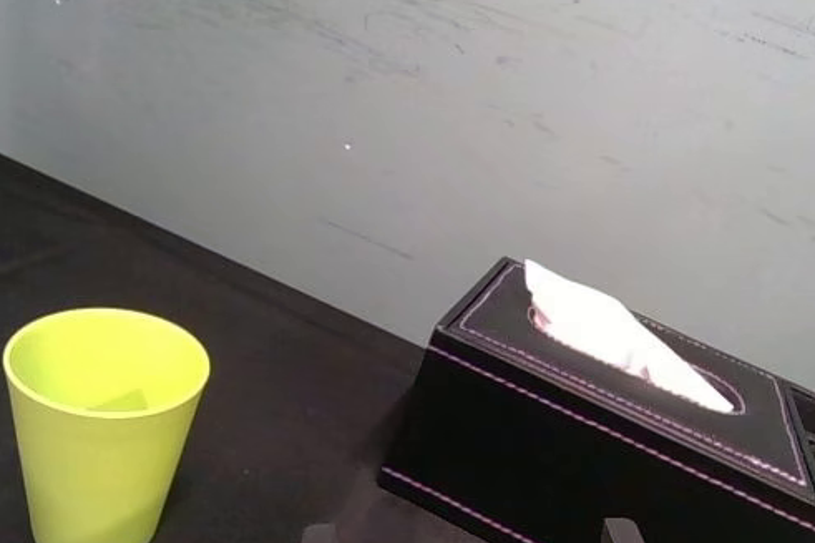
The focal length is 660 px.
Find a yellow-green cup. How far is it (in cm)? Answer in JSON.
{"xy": [107, 381], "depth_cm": 25.3}
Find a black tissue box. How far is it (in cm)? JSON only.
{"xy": [792, 503], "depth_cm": 25.7}
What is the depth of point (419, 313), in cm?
74.6
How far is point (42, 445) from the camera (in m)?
0.206
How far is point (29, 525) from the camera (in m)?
0.251
